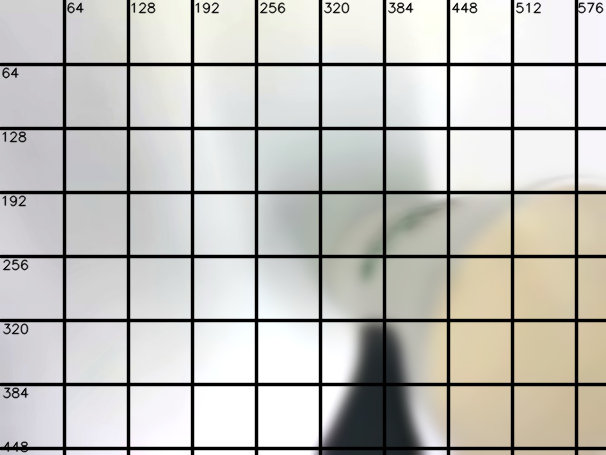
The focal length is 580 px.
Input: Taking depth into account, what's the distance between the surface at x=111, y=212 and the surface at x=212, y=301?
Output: Approx. 59 millimeters
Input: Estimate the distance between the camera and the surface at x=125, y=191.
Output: Approx. 248 millimeters
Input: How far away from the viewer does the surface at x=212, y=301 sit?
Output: Approx. 266 millimeters
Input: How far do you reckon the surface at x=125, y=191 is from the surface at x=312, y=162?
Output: Approx. 84 millimeters
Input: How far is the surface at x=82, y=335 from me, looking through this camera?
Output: Approx. 251 millimeters
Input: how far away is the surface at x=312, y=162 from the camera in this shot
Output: Approx. 271 millimeters
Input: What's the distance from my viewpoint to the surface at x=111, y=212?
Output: Approx. 247 millimeters
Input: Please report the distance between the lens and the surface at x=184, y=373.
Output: Approx. 266 millimeters
